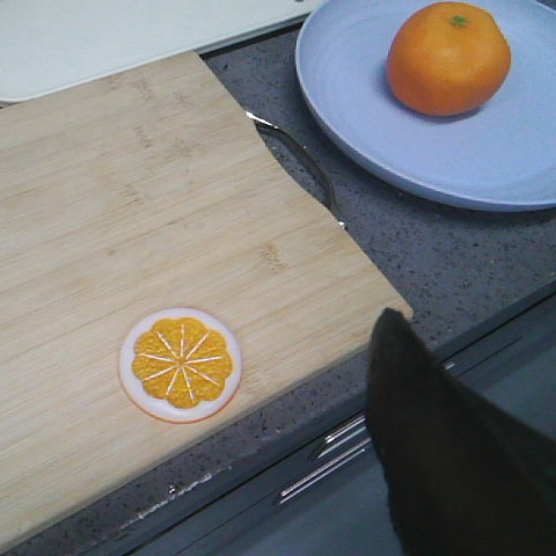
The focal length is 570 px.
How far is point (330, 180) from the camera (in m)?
0.35
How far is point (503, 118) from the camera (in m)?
0.40
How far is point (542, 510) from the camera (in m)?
0.07
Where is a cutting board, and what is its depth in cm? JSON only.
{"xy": [48, 220], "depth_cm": 31.8}
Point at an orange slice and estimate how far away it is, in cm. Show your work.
Pixel: (182, 359)
Opposite edges: (121, 365), (241, 365)
Apparent size = 241 - 121 = 120 px
Real size ≈ 5.7 cm
Distance = focal length × real size / apparent size = 570 × 5.7 / 120 = 27.1 cm
